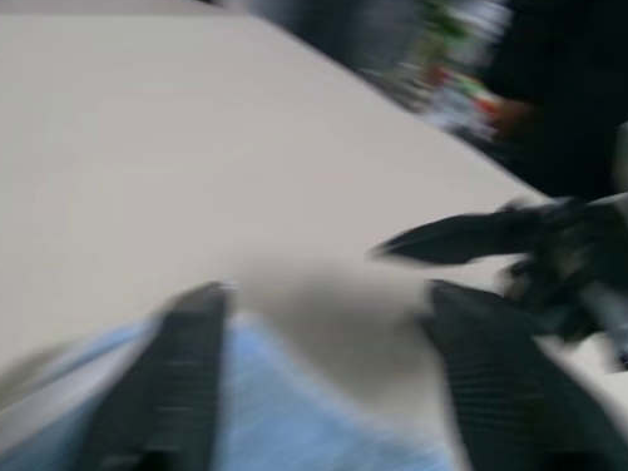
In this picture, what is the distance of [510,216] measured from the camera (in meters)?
0.224

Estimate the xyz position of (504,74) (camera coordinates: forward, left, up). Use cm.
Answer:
(94.9, -35.3, 29.9)

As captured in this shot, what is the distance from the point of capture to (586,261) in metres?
0.188

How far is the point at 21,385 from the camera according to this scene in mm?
169

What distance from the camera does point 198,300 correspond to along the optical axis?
0.093 m

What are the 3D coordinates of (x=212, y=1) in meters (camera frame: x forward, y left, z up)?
(0.762, 0.156, 0.360)

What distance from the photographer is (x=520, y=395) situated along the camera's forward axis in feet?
0.232

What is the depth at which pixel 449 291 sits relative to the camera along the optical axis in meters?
0.102

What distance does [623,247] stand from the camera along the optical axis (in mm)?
183

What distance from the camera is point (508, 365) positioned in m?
0.074

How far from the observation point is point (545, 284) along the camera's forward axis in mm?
206

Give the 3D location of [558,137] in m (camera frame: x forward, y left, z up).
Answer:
(0.914, -0.436, 0.176)
